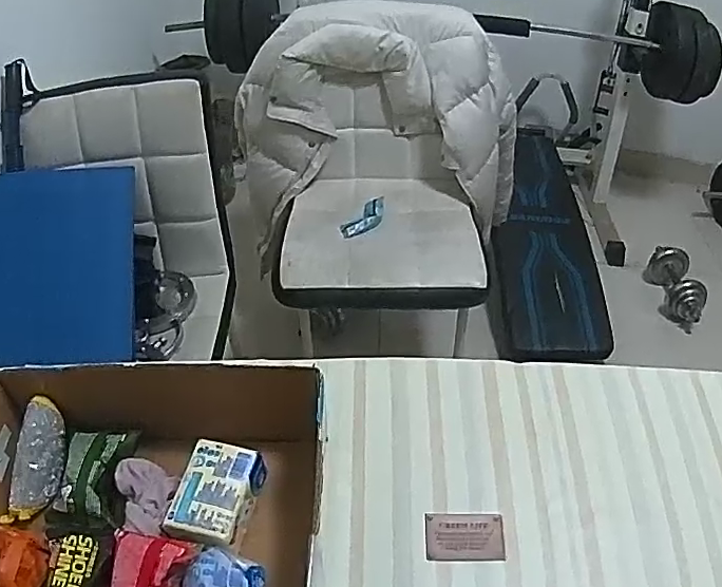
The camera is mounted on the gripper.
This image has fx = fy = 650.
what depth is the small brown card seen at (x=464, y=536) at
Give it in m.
Around 0.562 metres
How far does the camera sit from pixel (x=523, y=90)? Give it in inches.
Around 85.3 inches
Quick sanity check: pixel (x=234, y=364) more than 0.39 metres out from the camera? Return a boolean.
True
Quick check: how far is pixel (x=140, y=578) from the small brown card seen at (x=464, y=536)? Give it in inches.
Around 11.5 inches
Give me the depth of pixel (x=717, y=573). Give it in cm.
Around 52.4 centimetres
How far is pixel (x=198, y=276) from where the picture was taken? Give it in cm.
Around 127.3 centimetres
